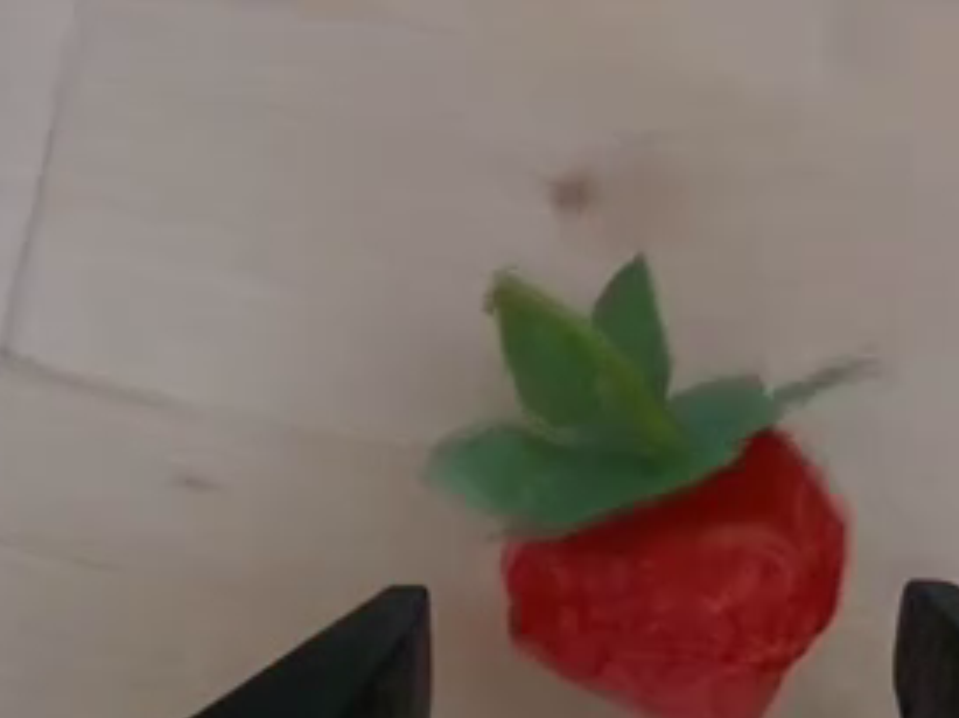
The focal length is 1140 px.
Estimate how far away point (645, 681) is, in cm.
10.3
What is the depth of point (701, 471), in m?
0.100
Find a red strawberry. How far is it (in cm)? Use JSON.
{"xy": [673, 604], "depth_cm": 9.8}
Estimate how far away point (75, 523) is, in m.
0.117
